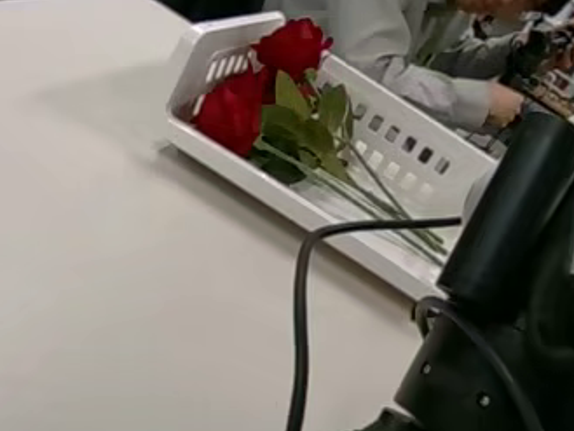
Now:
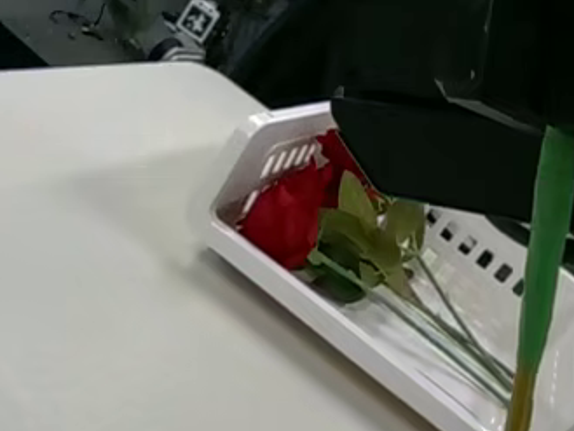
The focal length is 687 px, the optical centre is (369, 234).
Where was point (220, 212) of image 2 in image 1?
[176, 110]
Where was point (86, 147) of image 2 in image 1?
[47, 66]
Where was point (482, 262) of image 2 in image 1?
[406, 148]
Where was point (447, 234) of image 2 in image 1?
[374, 126]
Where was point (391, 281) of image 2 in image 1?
[328, 165]
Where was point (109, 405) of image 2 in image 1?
[108, 258]
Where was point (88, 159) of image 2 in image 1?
[51, 76]
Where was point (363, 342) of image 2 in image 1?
[308, 208]
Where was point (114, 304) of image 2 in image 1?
[97, 188]
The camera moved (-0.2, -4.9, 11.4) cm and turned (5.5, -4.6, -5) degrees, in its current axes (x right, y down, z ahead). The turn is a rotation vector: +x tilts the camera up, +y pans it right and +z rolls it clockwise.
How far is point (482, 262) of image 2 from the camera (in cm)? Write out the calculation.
In image 1: (406, 148)
Lens distortion: small
Without the rotation = (406, 148) rotated by (-5.5, 4.6, 5) degrees = (466, 220)
Disparity in y = 220 - 262 = -42 px
Pixels from centre = 220 - 234 = -14 px
Depth = (focal length × move down - pixels from centre × move ahead) / disparity = (687 × (-4.9) - (-14) × 11.4) / (-42) = (-3366.3 - (-159.6)) / (-42) = -3206.7 / (-42) = 76.3 cm
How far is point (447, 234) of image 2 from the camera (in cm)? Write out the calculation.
In image 1: (374, 126)
Lens distortion: small
Without the rotation = (374, 126) rotated by (-5.5, 4.6, 5) degrees = (435, 196)
Disparity in y = 196 - 234 = -38 px
Pixels from centre = 196 - 234 = -38 px
Depth = (focal length × move down - pixels from centre × move ahead) / disparity = (687 × (-4.9) - (-38) × 11.4) / (-38) = (-3366.3 - (-433.2)) / (-38) = -2933.1 / (-38) = 77.2 cm
